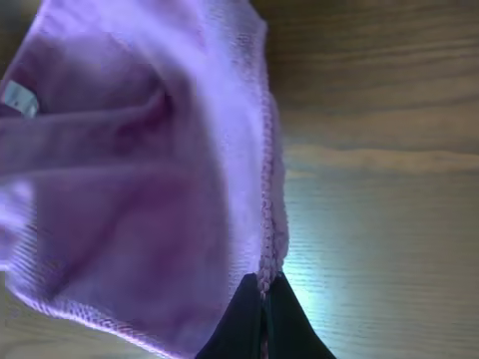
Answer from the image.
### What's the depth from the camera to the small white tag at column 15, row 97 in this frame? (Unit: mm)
It's roughly 272 millimeters from the lens.

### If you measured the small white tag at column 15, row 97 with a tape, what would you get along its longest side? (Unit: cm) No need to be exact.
That's around 3 centimeters.

